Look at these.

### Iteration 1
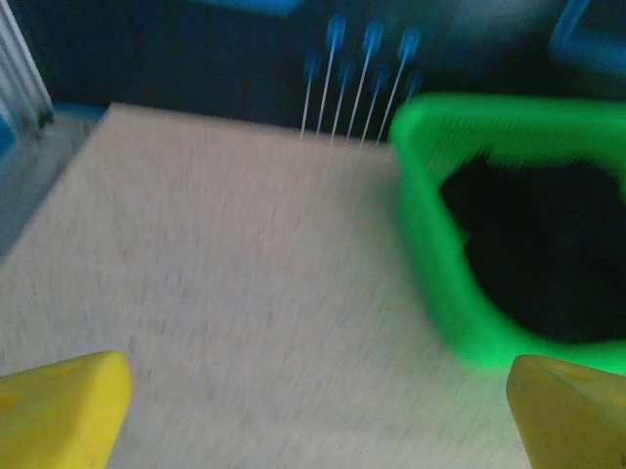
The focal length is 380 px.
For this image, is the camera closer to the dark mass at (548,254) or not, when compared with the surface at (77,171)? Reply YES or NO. YES
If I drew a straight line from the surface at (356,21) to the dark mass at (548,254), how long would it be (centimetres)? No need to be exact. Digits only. 27
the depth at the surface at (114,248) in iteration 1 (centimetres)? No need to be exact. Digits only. 33
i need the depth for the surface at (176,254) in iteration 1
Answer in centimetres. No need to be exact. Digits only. 33

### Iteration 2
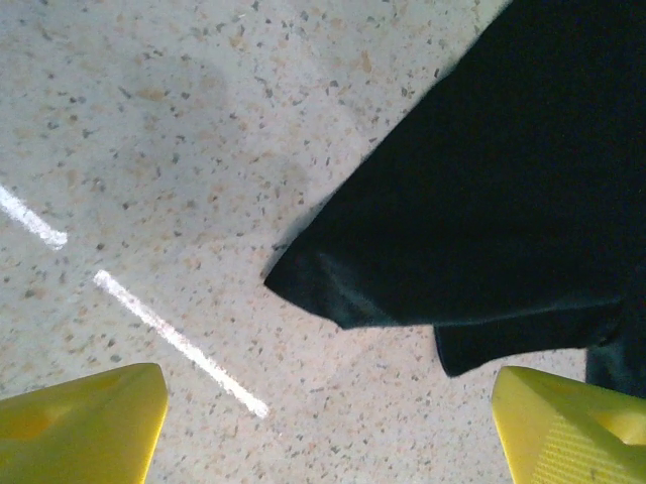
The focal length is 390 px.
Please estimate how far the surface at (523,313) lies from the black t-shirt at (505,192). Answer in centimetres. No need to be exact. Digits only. 6
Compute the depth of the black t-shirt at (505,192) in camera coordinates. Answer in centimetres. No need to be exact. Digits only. 18
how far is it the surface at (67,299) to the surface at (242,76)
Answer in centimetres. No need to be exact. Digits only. 10
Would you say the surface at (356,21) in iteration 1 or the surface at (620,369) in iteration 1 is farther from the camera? surface at (356,21) in iteration 1
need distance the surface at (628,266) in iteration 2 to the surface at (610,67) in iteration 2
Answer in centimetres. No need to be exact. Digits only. 11
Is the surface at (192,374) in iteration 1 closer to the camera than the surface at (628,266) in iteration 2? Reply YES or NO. NO
